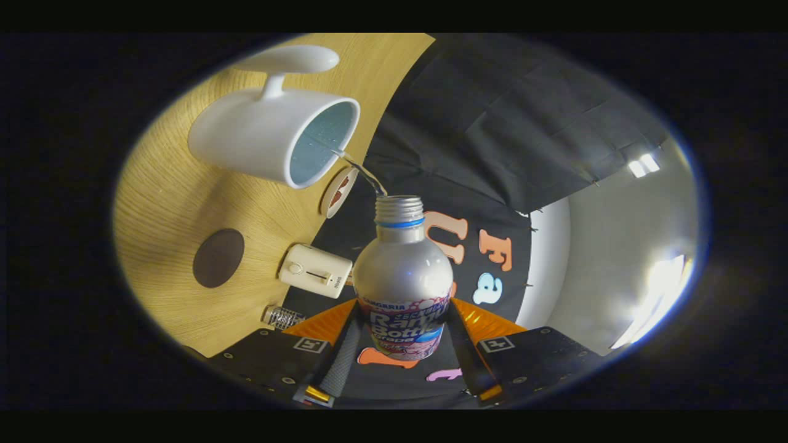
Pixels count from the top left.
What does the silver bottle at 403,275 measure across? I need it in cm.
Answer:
about 5.9 centimeters
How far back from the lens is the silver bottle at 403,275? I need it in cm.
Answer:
about 10.4 centimeters
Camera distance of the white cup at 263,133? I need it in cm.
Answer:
about 5.3 centimeters
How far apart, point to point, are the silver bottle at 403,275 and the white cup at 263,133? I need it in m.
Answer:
about 0.100 meters
